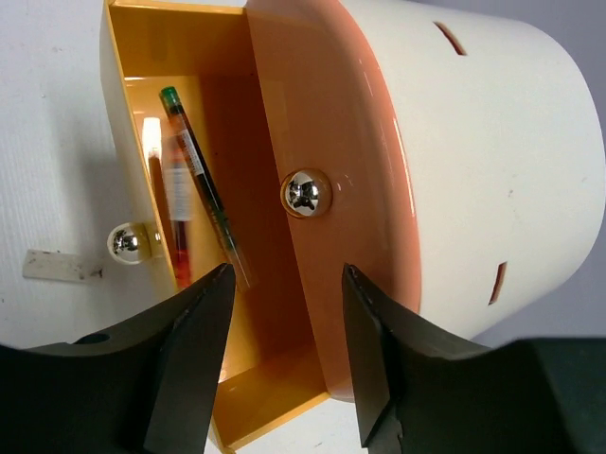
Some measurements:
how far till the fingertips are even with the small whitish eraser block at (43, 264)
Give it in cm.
7.4 cm
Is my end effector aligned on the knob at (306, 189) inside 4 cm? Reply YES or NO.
YES
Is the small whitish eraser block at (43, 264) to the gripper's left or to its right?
Left
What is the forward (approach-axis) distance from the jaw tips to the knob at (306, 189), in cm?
3.4 cm
